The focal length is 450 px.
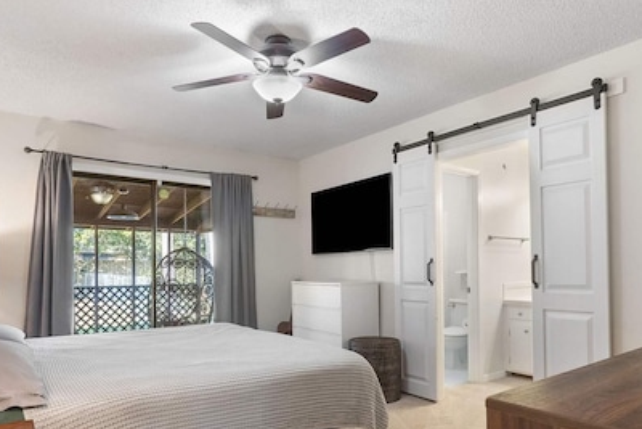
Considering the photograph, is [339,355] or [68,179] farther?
[68,179]

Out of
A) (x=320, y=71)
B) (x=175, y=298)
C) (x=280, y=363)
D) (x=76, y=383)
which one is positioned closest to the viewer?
(x=76, y=383)

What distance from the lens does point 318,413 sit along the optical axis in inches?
82.2

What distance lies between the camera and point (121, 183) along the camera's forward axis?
173 inches

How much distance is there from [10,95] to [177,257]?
2.00 meters

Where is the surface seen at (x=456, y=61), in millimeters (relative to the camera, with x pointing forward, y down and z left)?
(3001, -949, -854)

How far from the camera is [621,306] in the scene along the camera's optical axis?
272 cm

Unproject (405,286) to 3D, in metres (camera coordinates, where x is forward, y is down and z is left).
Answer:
(4.02, 0.67, -0.76)

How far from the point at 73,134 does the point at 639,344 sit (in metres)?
4.53

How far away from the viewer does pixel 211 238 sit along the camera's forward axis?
4.65m

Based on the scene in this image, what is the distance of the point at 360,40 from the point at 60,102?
2520 millimetres

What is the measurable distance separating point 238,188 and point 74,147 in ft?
5.17

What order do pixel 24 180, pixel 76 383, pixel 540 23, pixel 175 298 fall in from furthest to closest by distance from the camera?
1. pixel 175 298
2. pixel 24 180
3. pixel 540 23
4. pixel 76 383

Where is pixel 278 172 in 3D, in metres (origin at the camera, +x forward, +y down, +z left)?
(5.24, -0.46, 0.50)

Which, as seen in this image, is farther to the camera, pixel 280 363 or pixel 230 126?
pixel 230 126

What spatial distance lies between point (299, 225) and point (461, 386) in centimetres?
249

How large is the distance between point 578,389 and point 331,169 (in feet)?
14.1

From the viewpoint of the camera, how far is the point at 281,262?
16.8 feet

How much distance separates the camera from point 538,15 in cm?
250

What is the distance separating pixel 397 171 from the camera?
4.20 m

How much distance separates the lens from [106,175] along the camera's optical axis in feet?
14.0

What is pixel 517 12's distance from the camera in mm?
2460

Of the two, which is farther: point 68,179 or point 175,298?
point 175,298
